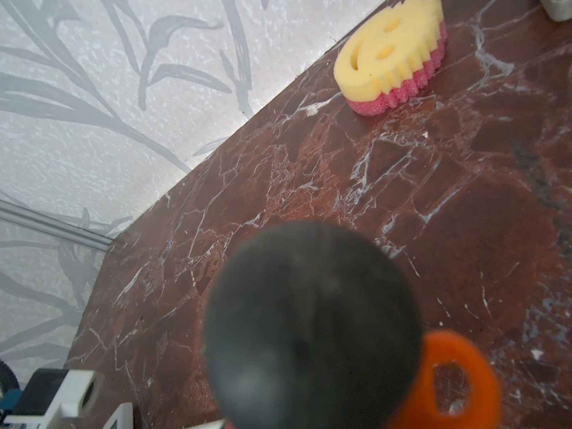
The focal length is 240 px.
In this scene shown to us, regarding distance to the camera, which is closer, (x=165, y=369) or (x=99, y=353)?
(x=165, y=369)

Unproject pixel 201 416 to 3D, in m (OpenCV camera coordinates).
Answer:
(-0.080, 0.182, 0.236)

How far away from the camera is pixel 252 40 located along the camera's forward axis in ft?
1.30

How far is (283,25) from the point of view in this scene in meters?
0.38

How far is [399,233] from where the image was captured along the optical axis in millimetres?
184

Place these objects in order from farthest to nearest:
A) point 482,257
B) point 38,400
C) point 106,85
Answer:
point 106,85, point 38,400, point 482,257

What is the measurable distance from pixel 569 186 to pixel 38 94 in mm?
688

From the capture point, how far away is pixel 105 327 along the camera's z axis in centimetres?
47.4

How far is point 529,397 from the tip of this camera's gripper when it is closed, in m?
0.12

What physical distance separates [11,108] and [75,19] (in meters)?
0.22

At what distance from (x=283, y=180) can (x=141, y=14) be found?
0.32m

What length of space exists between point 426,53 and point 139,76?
442 millimetres

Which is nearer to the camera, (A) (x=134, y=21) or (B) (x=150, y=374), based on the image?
(B) (x=150, y=374)

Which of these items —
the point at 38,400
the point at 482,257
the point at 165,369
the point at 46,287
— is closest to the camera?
the point at 482,257

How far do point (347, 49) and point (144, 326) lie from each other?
0.45 meters

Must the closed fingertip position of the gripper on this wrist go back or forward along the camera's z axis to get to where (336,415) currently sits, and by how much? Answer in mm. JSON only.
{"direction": "back", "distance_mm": 38}

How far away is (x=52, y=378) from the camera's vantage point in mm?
216

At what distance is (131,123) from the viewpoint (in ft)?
1.61

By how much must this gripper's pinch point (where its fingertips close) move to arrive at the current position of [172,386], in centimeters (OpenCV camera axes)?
(-13.3, 13.3, 18.8)

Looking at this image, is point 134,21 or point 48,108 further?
point 48,108

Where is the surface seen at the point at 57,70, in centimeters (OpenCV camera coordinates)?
(-37.1, -22.0, 41.5)

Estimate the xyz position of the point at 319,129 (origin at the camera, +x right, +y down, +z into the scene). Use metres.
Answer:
(0.042, -0.100, 0.303)

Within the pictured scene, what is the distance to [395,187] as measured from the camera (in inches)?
7.97

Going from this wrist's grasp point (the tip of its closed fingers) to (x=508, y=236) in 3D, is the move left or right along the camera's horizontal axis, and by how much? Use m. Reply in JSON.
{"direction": "right", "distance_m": 0.132}

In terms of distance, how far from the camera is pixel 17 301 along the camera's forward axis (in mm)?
579

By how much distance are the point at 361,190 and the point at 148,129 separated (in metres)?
0.46

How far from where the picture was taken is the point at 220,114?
19.08 inches
